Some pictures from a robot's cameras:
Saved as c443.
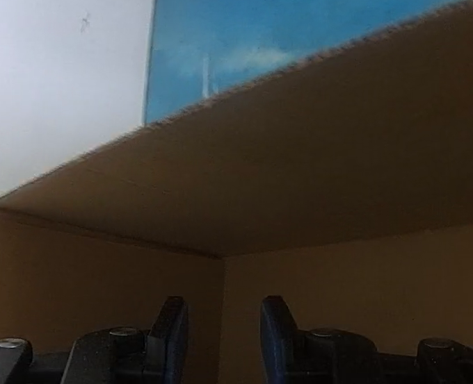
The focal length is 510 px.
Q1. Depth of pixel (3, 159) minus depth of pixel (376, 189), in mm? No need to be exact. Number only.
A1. 608

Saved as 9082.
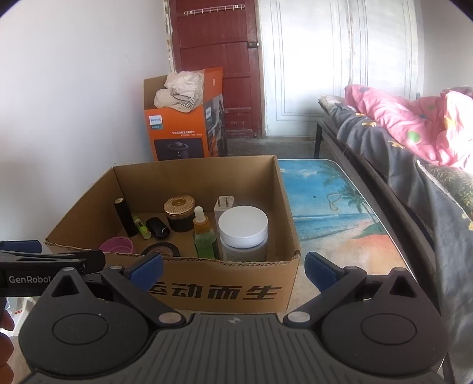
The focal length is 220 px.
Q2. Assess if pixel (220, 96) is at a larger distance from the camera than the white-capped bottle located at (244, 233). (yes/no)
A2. Yes

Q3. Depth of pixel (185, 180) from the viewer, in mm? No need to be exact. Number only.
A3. 377

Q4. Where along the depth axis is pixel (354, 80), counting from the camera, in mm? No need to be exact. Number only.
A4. 1572

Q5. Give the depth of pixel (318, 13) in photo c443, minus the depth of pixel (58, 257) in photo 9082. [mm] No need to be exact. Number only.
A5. 101

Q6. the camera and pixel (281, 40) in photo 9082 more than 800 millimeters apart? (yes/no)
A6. Yes

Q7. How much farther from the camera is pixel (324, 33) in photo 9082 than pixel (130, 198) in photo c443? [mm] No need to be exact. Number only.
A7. 1246

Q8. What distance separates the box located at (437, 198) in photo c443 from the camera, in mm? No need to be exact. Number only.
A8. 110

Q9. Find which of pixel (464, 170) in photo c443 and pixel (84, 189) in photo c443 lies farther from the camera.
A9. pixel (84, 189) in photo c443

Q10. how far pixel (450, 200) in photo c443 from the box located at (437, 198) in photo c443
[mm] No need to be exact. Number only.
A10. 4

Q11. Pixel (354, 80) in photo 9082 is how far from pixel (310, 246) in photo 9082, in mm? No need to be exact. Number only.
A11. 1964

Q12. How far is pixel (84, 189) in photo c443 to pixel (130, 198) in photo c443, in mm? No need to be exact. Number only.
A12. 12

